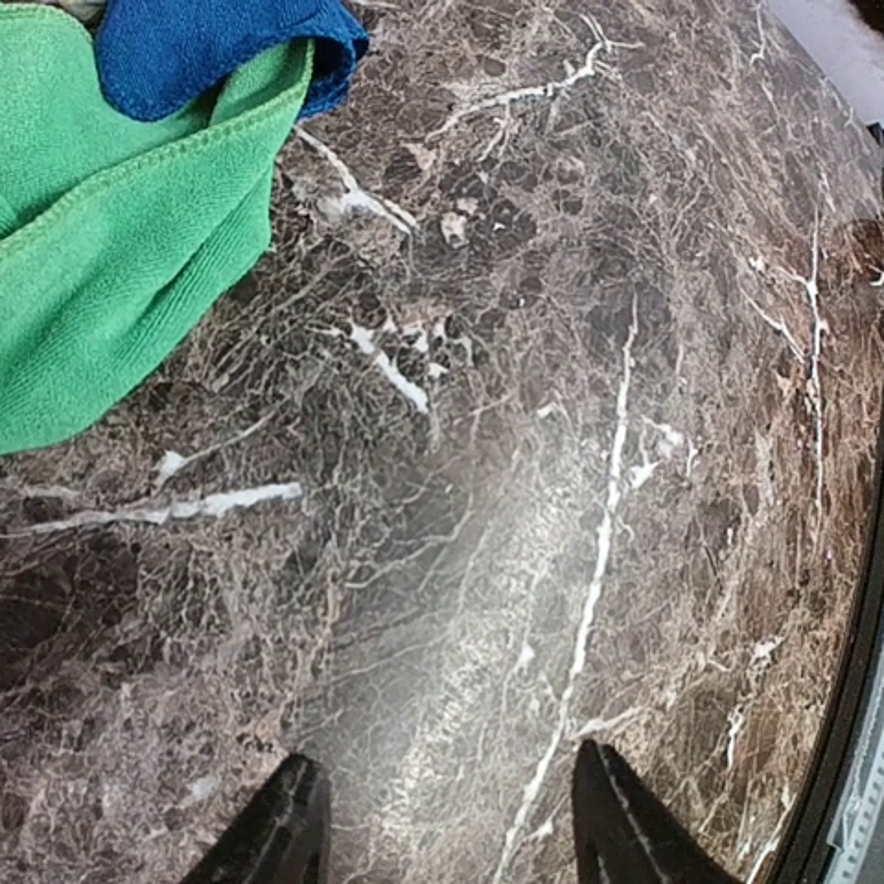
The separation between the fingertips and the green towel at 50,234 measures 6.0 inches.
